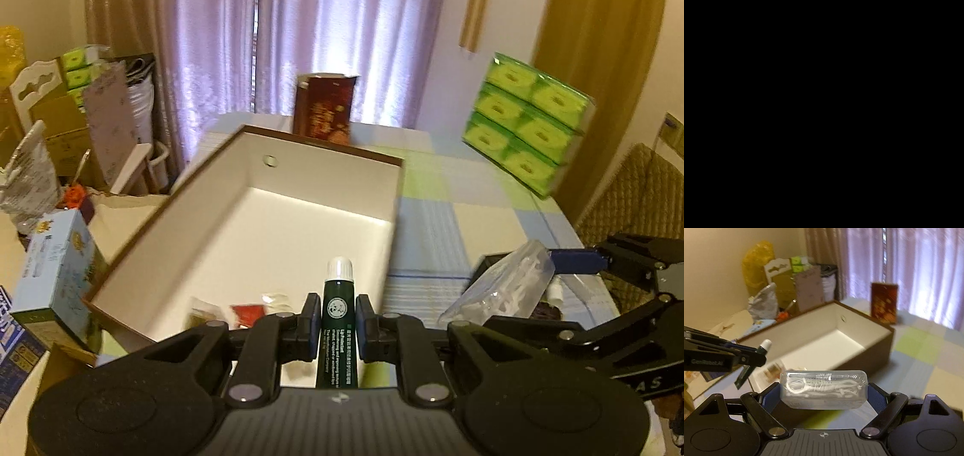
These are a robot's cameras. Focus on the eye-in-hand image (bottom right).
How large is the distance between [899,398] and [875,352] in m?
0.27

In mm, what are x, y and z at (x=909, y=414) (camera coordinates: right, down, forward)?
(49, 41, 76)

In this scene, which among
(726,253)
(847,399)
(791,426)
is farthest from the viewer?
(726,253)

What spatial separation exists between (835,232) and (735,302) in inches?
50.96

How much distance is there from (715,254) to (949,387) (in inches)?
73.20

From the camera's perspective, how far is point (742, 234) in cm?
120.8

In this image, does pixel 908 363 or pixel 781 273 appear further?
pixel 781 273

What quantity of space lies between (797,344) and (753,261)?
1.24 metres

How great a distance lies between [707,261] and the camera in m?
1.08

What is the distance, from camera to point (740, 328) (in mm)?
1255

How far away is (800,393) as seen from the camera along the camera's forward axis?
0.12m

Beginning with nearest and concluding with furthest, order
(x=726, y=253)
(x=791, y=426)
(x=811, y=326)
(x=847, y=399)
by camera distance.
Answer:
(x=847, y=399)
(x=791, y=426)
(x=811, y=326)
(x=726, y=253)

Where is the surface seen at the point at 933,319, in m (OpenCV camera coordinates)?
(1.060, -0.221, 1.276)

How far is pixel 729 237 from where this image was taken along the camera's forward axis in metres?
1.13

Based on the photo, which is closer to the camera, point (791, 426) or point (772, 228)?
point (791, 426)

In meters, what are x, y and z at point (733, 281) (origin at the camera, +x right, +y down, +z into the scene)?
(-0.929, -0.624, 1.372)

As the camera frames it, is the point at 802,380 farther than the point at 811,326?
No

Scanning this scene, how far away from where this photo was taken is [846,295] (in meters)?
1.73

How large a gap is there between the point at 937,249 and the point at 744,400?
1575mm

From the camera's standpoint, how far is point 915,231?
96.4cm

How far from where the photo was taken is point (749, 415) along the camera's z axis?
0.07 metres

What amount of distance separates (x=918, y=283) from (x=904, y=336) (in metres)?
1.08

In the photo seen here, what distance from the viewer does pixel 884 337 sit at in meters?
0.34
